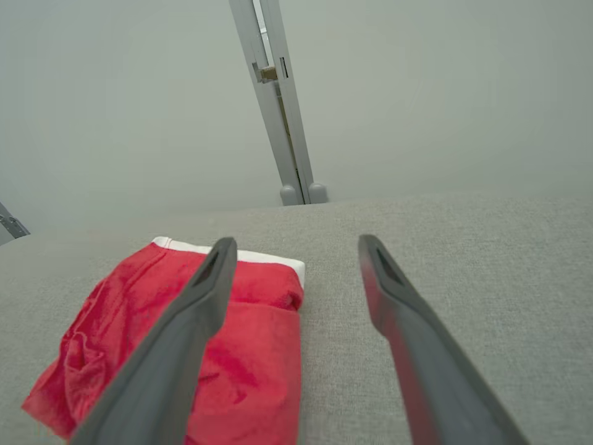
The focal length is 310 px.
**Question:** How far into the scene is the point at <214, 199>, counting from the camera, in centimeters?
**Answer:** about 78.2 centimeters

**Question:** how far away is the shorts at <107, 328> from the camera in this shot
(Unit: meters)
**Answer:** about 0.200 meters

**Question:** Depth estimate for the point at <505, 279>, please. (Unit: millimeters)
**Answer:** about 247 millimeters

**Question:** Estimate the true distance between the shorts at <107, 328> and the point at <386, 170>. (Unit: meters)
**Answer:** about 0.581 meters

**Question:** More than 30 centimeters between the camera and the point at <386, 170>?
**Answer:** yes

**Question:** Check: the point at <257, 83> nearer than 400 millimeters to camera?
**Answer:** no

